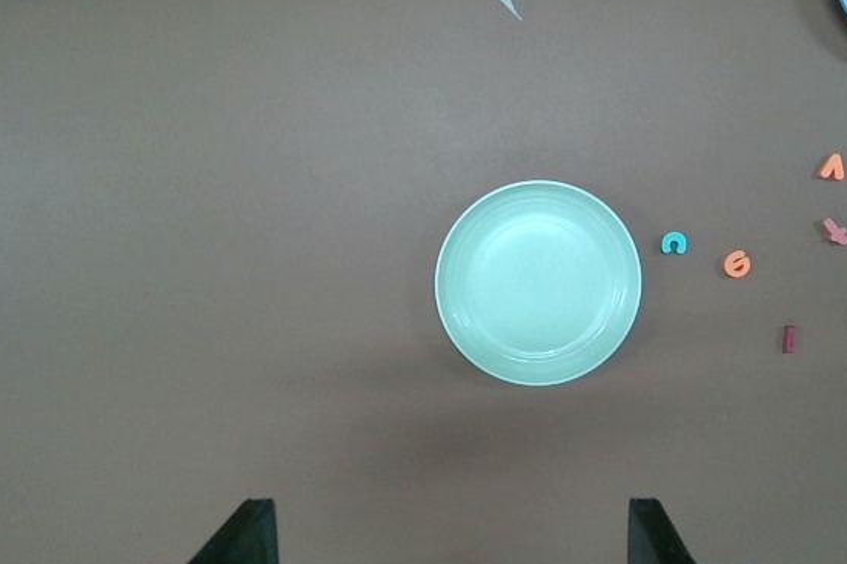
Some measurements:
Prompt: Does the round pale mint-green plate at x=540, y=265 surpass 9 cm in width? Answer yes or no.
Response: Yes

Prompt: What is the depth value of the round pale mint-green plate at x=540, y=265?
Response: Depth: 58.9 cm.

